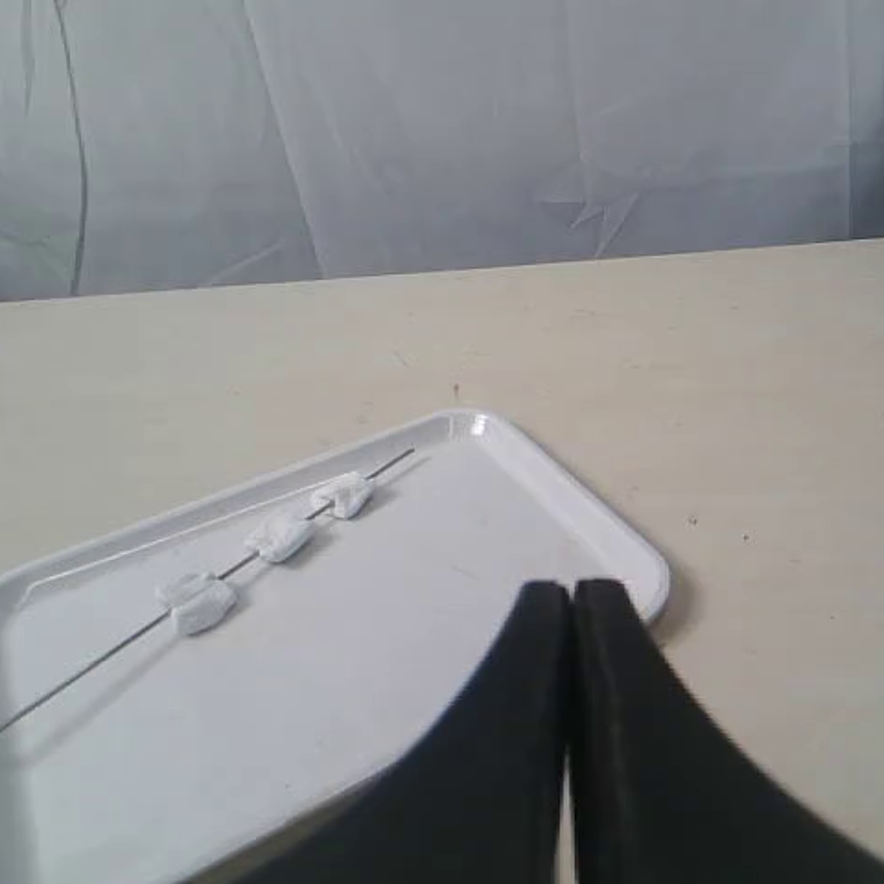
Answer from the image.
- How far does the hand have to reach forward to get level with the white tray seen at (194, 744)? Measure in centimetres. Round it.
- Around 17cm to go.
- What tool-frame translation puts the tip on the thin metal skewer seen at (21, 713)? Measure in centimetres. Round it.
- 21cm to the left, 16cm down and 19cm forward to reach the thin metal skewer seen at (21, 713).
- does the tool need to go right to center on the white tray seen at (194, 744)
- no
